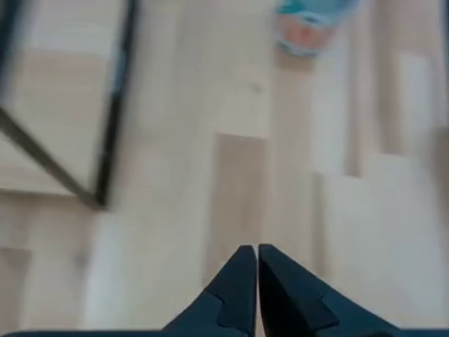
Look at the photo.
### The tall can at pixel 310,17 sits on which side of the fingers, left or right?
Right.

### How far in front of the end effector tip, along its axis, is the tall can at pixel 310,17?
About 22.9 centimetres.

